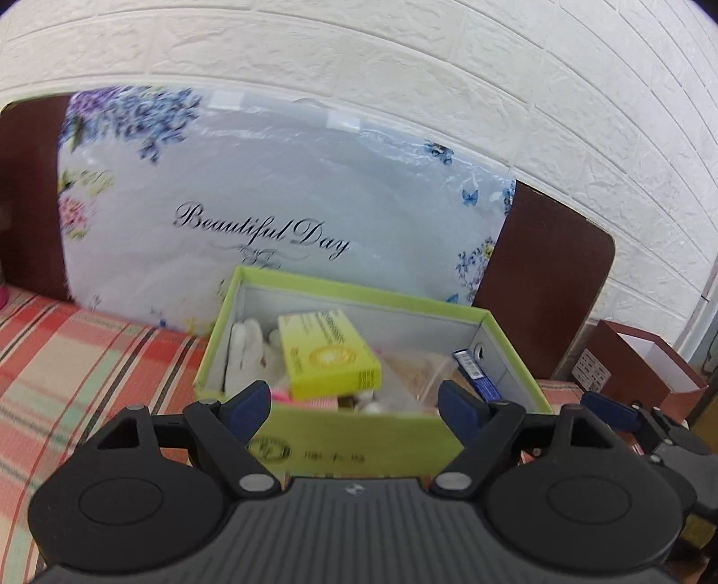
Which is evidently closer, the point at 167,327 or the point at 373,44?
the point at 373,44

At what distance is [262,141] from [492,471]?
0.286m

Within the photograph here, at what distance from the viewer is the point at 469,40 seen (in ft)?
0.788

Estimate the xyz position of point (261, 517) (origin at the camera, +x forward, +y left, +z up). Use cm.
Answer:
(5.0, 1.7, -3.9)

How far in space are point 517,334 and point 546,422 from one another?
35.1 cm

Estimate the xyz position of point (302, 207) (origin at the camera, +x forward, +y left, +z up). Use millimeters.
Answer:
(292, 48, 88)

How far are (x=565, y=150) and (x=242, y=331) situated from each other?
0.408 meters

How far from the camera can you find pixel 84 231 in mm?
266

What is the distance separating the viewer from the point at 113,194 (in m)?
0.255

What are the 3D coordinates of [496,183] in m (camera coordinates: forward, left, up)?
(0.299, -0.143, 0.121)

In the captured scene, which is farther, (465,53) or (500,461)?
(465,53)

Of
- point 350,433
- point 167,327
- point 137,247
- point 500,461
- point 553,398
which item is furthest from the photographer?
point 553,398

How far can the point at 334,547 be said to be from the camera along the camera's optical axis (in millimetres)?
44

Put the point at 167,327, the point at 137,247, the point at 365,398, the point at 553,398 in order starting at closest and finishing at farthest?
1. the point at 365,398
2. the point at 137,247
3. the point at 167,327
4. the point at 553,398

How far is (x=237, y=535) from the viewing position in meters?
0.044

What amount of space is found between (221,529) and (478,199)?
0.331 meters

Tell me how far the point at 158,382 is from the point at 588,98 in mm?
562

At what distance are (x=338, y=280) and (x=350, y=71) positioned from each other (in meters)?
0.207

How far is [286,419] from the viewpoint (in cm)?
19.2

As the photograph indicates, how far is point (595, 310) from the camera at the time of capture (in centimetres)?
43.1

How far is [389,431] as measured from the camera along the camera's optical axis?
209 mm

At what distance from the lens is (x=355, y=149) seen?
272 mm
